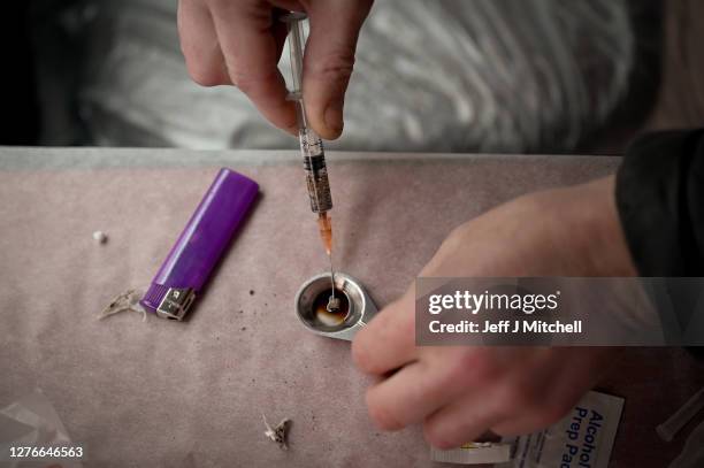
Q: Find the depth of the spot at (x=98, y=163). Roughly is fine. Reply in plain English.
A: From the lens, the spot at (x=98, y=163) is about 16 inches away.
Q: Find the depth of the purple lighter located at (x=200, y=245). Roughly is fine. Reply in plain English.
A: From the lens, the purple lighter located at (x=200, y=245) is about 15 inches away.
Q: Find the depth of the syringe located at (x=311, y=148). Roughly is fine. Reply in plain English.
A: From the lens, the syringe located at (x=311, y=148) is about 14 inches away.
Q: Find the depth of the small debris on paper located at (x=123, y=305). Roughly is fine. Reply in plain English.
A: From the lens, the small debris on paper located at (x=123, y=305) is about 14 inches away.
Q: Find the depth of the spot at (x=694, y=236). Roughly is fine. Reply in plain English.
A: From the lens, the spot at (x=694, y=236) is about 10 inches away.
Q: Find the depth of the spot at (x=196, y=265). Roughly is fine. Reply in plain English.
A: From the lens, the spot at (x=196, y=265) is about 14 inches away.
